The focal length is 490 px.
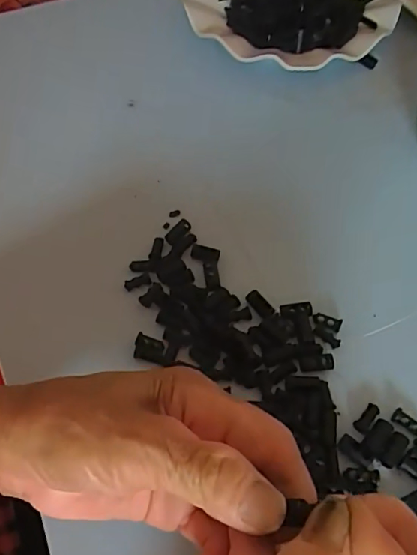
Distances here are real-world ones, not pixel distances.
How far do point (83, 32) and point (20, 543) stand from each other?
415 mm

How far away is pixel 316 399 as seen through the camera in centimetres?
26.4

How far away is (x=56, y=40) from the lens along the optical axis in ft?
1.43

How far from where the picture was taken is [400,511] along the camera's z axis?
16.5 cm

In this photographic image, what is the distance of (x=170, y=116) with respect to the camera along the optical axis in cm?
45.6

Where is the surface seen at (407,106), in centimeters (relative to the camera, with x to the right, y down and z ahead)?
(15.7, -13.6, 39.8)

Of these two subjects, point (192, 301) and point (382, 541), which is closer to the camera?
point (382, 541)

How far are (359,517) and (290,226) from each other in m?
0.37

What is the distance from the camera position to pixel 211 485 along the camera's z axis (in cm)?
16.7

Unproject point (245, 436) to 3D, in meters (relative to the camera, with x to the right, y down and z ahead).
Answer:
(0.014, 0.061, 0.189)

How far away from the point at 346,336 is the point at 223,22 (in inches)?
11.38

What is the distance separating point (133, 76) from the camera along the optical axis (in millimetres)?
425

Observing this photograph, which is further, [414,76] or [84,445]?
[414,76]

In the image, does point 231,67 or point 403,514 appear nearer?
point 403,514

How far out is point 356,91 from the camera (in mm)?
397

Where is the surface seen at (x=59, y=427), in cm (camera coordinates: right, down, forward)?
(-5.4, 5.5, 17.7)

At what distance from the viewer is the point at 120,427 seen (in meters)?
0.17

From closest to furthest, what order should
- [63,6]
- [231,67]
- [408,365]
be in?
[408,365] → [231,67] → [63,6]

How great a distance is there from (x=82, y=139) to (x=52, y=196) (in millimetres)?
117

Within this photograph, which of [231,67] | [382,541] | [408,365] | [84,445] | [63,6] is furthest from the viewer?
[63,6]

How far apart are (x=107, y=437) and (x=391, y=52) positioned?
38.3cm

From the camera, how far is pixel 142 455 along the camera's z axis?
168 millimetres

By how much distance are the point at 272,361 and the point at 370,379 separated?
5.7 centimetres
